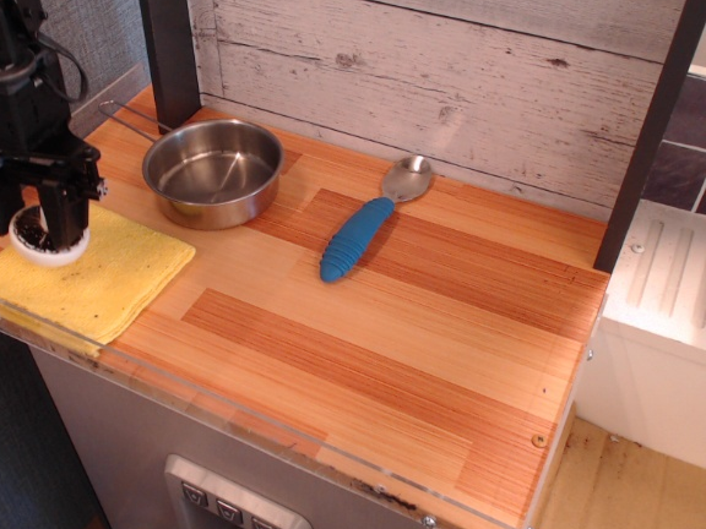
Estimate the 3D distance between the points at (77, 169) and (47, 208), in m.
0.028
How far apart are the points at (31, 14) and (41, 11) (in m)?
0.018
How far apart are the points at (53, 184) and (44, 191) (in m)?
0.009
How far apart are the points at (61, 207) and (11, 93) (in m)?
0.067
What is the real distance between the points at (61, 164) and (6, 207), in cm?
6.4
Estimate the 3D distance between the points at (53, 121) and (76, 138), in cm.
1.9
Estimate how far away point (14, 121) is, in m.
0.395
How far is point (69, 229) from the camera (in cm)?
43.3
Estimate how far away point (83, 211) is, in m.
0.450
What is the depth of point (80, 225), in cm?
45.5
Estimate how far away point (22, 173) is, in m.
0.426
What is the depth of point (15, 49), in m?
0.378
